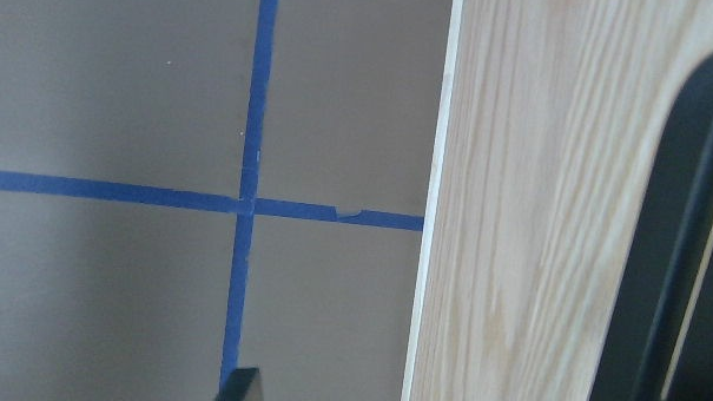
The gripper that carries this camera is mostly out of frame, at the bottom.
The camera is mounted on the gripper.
[request] If the end effector wanted to touch the handle at pixel x=660, y=297, how should it shift along each of its own axes? I need it in mm.
[reply] 41 millimeters to the right, 40 millimeters up and 47 millimeters back
